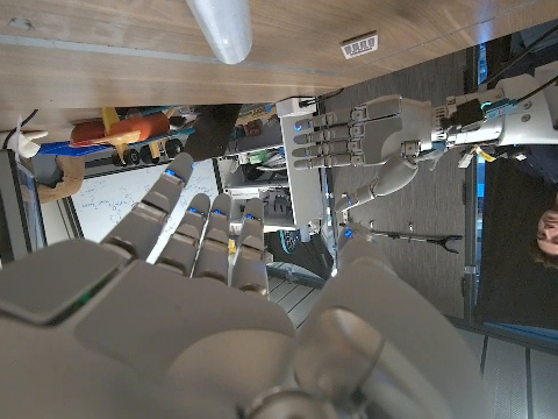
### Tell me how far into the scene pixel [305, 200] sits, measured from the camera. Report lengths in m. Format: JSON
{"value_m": 1.93}

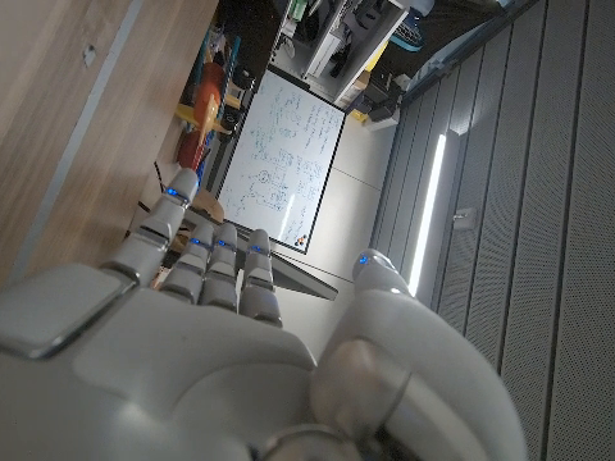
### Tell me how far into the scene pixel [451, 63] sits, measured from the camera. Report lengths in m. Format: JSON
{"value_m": 2.19}

